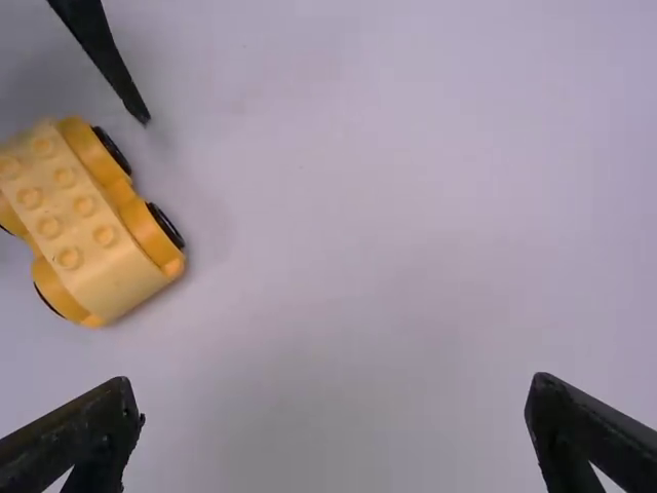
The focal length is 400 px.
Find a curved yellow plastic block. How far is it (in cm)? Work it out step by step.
Pixel: (106, 256)
Edges: (16, 136), (134, 306)
Size in pixels = sqrt((134 - 16)^2 + (306 - 136)^2) = 207 px
Real size: about 8.9 cm
Depth = focal length * real size / size in pixels = 400 * 8.9 / 207 = 17.2 cm
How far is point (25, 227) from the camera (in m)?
0.18
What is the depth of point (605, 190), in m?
0.24
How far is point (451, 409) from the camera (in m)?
0.21
